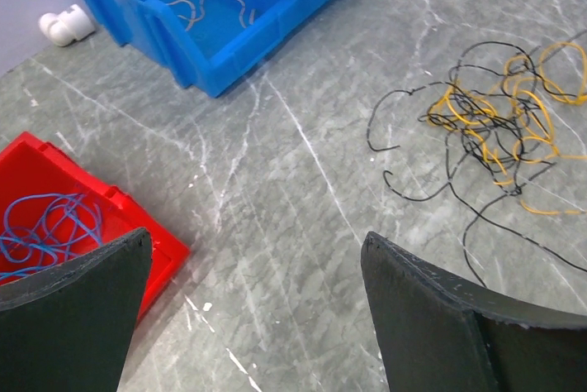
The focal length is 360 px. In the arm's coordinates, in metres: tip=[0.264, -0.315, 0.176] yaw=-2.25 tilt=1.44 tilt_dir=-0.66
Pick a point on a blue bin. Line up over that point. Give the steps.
Blue bin: pixel (211, 67)
Where the gripper would land: (287, 321)
Offset right in the image ≈ -0.066 m
Offset up in the image ≈ 0.230 m
Image right, in the arm's axes = (cos(yaw), sin(yaw)) = (cos(-2.25), sin(-2.25)) = (-0.628, -0.778)
Image up, in the arm's axes = (-sin(yaw), cos(yaw)) = (0.778, -0.628)
Move = offset right * image right + offset up * image up = -0.066 * (-0.628, -0.778) + 0.230 * (0.778, -0.628) = (0.220, -0.093) m
Target = tip + move = (0.264, -0.315) + (0.220, -0.093) = (0.484, -0.408) m
Distance to move = sqrt(0.220^2 + (-0.093)^2) = 0.239 m
Lined up to begin with (within 0.02 m)? 0.239 >= 0.02, so no
